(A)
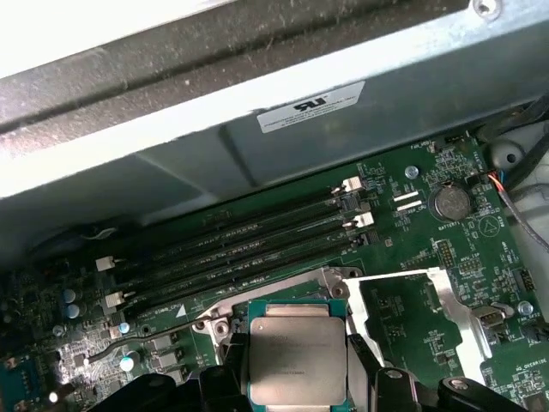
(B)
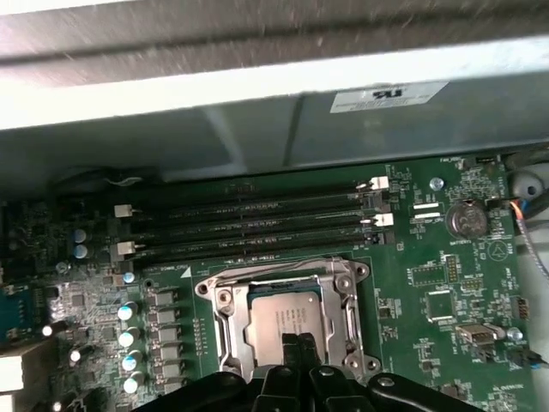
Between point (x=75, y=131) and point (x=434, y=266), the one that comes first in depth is point (x=75, y=131).
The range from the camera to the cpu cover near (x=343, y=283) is 0.195 meters.
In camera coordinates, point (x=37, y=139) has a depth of 0.111 meters.
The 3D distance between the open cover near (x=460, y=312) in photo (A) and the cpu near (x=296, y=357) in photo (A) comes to 0.072 meters.
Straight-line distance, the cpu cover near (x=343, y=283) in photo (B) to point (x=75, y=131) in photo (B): 0.151 meters.
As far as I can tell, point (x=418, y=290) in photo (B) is 0.202 meters from the camera.
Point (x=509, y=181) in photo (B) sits 0.221 meters from the camera.
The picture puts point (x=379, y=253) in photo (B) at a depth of 0.203 meters.
